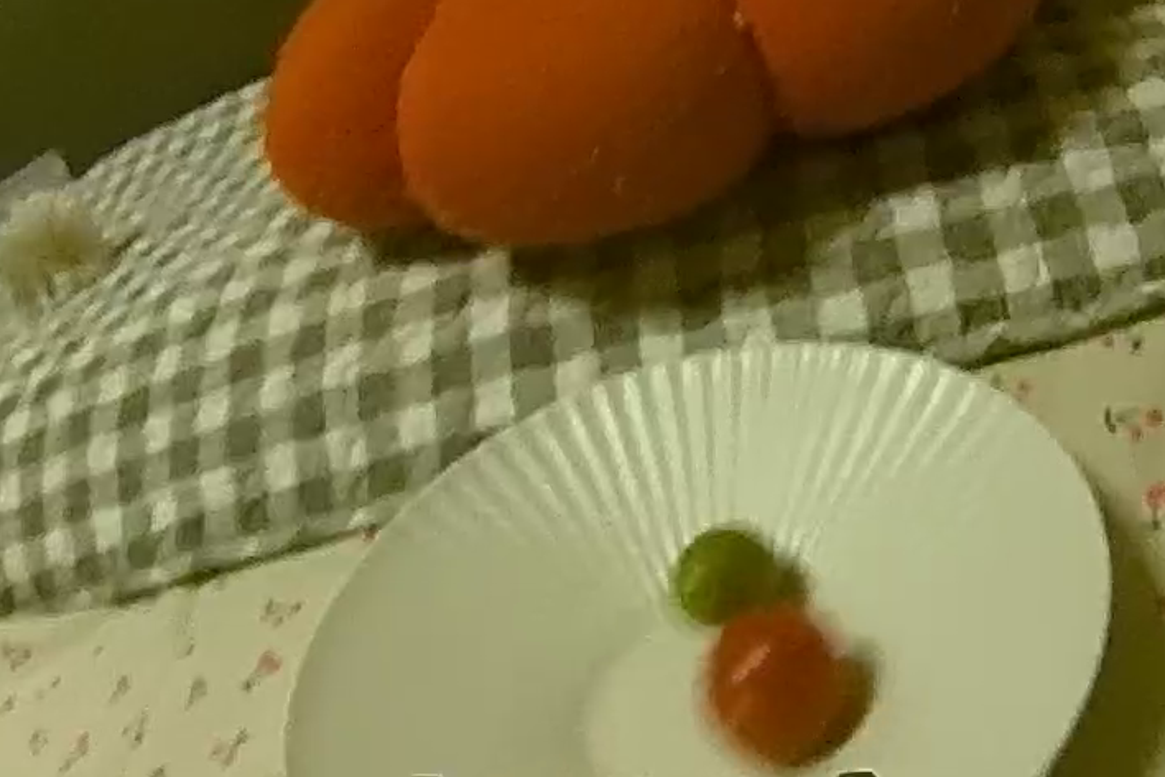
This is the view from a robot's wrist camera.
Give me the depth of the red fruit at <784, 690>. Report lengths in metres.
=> 0.28
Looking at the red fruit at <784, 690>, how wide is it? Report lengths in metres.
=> 0.04
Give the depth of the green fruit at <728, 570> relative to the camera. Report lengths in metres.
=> 0.32
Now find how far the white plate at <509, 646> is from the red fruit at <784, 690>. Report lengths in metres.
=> 0.09
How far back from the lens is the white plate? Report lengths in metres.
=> 0.34
